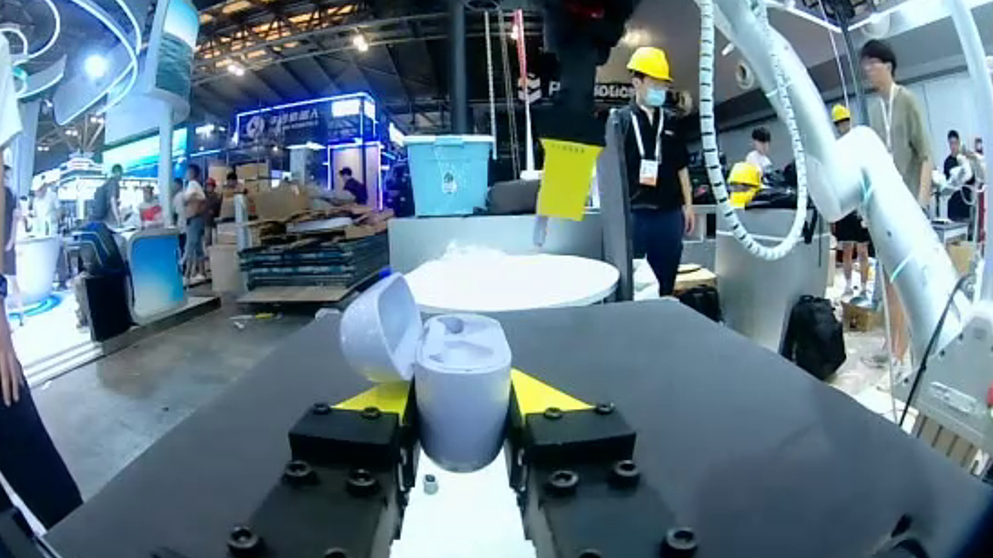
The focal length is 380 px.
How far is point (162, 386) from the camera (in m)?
1.443
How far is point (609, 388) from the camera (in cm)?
35.4
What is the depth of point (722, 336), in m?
0.435
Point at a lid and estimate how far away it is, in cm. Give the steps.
Pixel: (368, 355)
Endpoints: (376, 284), (385, 380)
Size in the image = √((385 - 376)² + (380 - 284)²) = 96 px
Actual size ≈ 2.7 cm
Depth = focal length · actual size / size in the image = 380 · 2.7 / 96 = 10.7 cm
